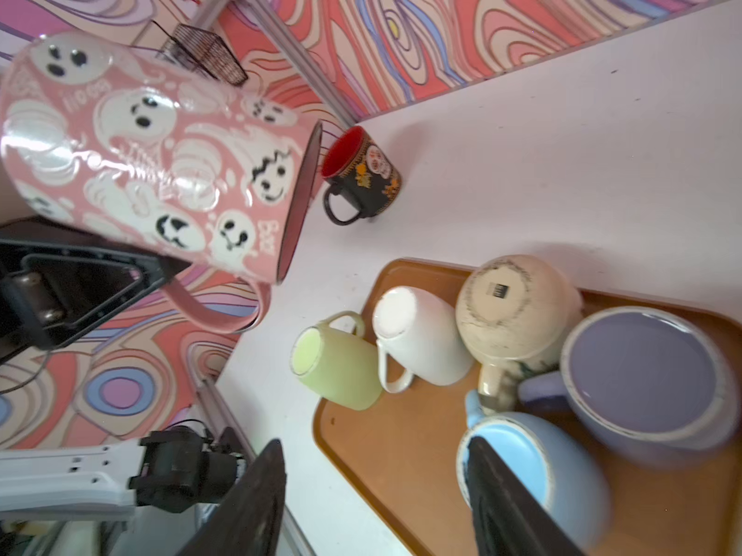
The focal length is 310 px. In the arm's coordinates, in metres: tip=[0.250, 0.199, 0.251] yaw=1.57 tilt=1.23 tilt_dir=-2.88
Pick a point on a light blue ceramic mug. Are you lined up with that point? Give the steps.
Light blue ceramic mug: at (547, 460)
Going straight down, the gripper lands at: (556, 513)
Error right in the picture ~ 0.021 m, ignoring height (the point only appears left of the landing spot because of the viewpoint)
Error up in the picture ~ 0.019 m
Picture right, in the arm's axes = (cos(yaw), sin(yaw)) = (cos(1.57), sin(1.57)) = (0.001, 1.000)
Picture up, in the arm's axes = (-sin(yaw), cos(yaw)) = (-1.000, 0.001)
Move = error right * picture right + error up * picture up = 0.021 * (0.001, 1.000) + 0.019 * (-1.000, 0.001) = (-0.019, 0.021) m
Goal = tip + move = (0.250, 0.199) + (-0.019, 0.021) = (0.231, 0.220) m
Length of the move = sqrt((-0.019)**2 + 0.021**2) = 0.028 m
Lined up (within 0.02 m)? 0.028 >= 0.02, so no
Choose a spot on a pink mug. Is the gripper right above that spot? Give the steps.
Pink mug: at (142, 153)
Going straight down, the gripper lands at: (556, 513)
Error right in the picture ~ -0.052 m
Error up in the picture ~ 0.093 m
Picture right, in the arm's axes = (cos(yaw), sin(yaw)) = (cos(1.57), sin(1.57)) = (0.001, 1.000)
Picture up, in the arm's axes = (-sin(yaw), cos(yaw)) = (-1.000, 0.001)
Move = error right * picture right + error up * picture up = -0.052 * (0.001, 1.000) + 0.093 * (-1.000, 0.001) = (-0.093, -0.052) m
Goal = tip + move = (0.250, 0.199) + (-0.093, -0.052) = (0.157, 0.147) m
Length of the move = sqrt((-0.093)**2 + (-0.052)**2) = 0.107 m
Lined up (within 0.02 m)? 0.107 >= 0.02, so no
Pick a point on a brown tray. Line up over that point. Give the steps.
Brown tray: at (389, 446)
Going straight down, the gripper lands at: (556, 513)
Error right in the picture ~ -0.159 m
Error up in the picture ~ 0.066 m
Picture right, in the arm's axes = (cos(yaw), sin(yaw)) = (cos(1.57), sin(1.57)) = (0.001, 1.000)
Picture up, in the arm's axes = (-sin(yaw), cos(yaw)) = (-1.000, 0.001)
Move = error right * picture right + error up * picture up = -0.159 * (0.001, 1.000) + 0.066 * (-1.000, 0.001) = (-0.066, -0.159) m
Goal = tip + move = (0.250, 0.199) + (-0.066, -0.159) = (0.184, 0.040) m
Length of the move = sqrt((-0.066)**2 + (-0.159)**2) = 0.172 m
Lined up to begin with (within 0.02 m)? 0.172 >= 0.02, so no
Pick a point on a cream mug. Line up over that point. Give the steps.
Cream mug: at (417, 337)
Going straight down, the gripper lands at: (556, 513)
Error right in the picture ~ -0.061 m
Error up in the picture ~ 0.125 m
Picture right, in the arm's axes = (cos(yaw), sin(yaw)) = (cos(1.57), sin(1.57)) = (0.001, 1.000)
Picture up, in the arm's axes = (-sin(yaw), cos(yaw)) = (-1.000, 0.001)
Move = error right * picture right + error up * picture up = -0.061 * (0.001, 1.000) + 0.125 * (-1.000, 0.001) = (-0.125, -0.061) m
Goal = tip + move = (0.250, 0.199) + (-0.125, -0.061) = (0.125, 0.138) m
Length of the move = sqrt((-0.125)**2 + (-0.061)**2) = 0.139 m
Lined up to begin with (within 0.02 m)? 0.139 >= 0.02, so no
